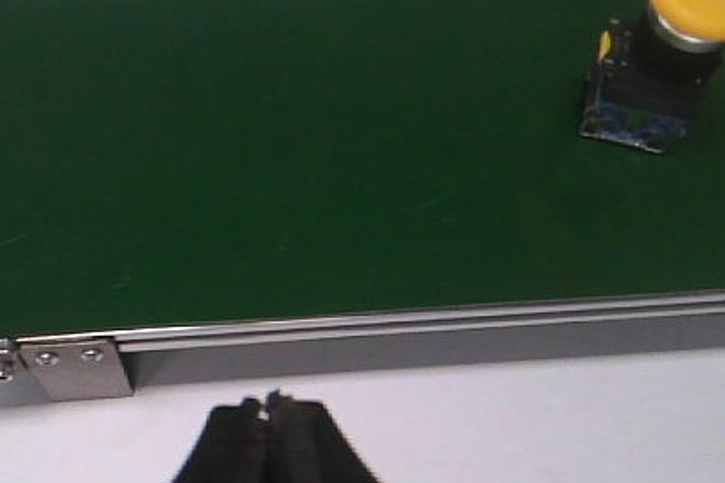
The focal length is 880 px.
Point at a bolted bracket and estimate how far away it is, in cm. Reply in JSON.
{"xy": [74, 370], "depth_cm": 33.0}
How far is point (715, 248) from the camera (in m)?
0.323
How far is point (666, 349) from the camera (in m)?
0.382
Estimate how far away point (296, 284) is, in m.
0.315
